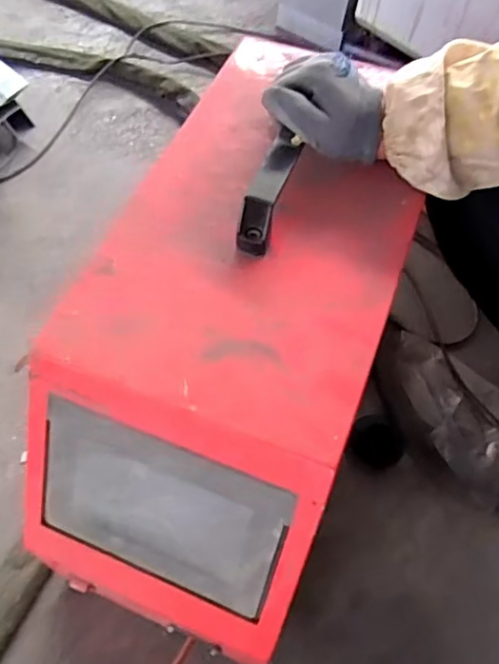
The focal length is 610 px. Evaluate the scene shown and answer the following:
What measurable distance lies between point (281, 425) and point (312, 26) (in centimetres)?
102.8

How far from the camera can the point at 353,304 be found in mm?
498

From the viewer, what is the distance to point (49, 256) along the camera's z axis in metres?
0.940

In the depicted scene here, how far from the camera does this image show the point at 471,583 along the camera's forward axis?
758 mm

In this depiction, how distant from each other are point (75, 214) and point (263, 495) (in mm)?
660

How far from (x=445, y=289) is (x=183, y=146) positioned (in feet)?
1.725

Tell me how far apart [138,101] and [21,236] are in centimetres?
37.0

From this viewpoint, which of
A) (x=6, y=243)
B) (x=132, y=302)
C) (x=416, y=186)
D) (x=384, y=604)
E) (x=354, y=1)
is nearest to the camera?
(x=132, y=302)

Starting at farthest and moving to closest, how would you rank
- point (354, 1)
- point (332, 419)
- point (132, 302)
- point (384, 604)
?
point (354, 1) > point (384, 604) > point (132, 302) > point (332, 419)

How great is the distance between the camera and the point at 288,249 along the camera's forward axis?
0.529 m

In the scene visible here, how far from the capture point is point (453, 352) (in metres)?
0.913

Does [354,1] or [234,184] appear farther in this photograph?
[354,1]

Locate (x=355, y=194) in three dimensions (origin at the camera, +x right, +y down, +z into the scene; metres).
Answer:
(0.098, -0.127, 0.559)

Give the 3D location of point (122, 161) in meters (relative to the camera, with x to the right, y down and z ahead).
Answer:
(-0.224, -0.301, 1.052)

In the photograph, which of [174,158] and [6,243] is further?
[6,243]

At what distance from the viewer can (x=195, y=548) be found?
0.507 m

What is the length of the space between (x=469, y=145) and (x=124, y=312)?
313 mm

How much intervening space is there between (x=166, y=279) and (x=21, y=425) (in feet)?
1.365

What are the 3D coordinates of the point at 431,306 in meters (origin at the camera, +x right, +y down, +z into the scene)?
(0.277, -0.039, 0.937)

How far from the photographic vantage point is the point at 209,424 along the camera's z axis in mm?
448

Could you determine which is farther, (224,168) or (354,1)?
(354,1)

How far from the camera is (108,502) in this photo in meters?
0.519

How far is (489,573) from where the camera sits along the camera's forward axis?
0.765 metres
